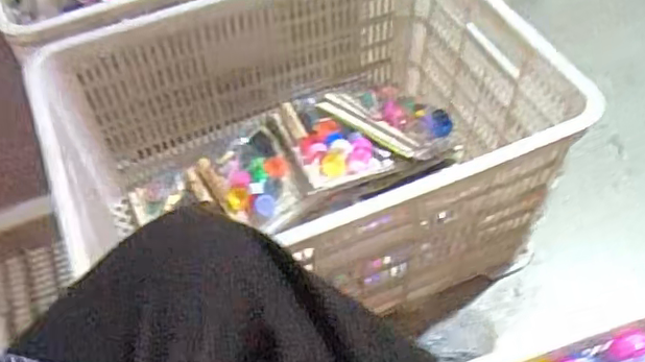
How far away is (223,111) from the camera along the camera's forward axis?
37.78 inches

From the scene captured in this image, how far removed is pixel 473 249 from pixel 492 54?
0.26 meters

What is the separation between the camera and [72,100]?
871 millimetres

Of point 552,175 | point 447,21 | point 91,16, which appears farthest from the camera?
point 447,21

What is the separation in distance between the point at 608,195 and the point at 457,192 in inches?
17.05

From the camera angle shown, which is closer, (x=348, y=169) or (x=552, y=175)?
(x=552, y=175)

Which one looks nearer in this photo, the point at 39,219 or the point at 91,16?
the point at 91,16

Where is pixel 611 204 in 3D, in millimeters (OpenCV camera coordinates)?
(442, 38, 979)

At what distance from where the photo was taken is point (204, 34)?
0.89 m

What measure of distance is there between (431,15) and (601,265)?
0.45 metres

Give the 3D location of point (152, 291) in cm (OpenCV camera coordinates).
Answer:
(-13.8, 9.0, 49.7)

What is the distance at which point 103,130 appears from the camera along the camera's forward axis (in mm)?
919

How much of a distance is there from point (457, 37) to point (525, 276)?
36.3 centimetres

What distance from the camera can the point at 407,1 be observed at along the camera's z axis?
0.97 m

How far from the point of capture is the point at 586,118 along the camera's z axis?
0.68 m

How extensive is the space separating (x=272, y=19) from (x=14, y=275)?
0.57m

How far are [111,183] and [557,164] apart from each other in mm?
652

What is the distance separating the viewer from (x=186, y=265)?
0.50 metres

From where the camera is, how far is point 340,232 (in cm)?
64.8

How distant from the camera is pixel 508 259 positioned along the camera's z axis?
89.8cm

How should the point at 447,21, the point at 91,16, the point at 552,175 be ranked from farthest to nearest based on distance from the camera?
1. the point at 447,21
2. the point at 91,16
3. the point at 552,175

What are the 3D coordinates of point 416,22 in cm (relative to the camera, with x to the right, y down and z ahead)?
(14.6, -24.9, 99.9)
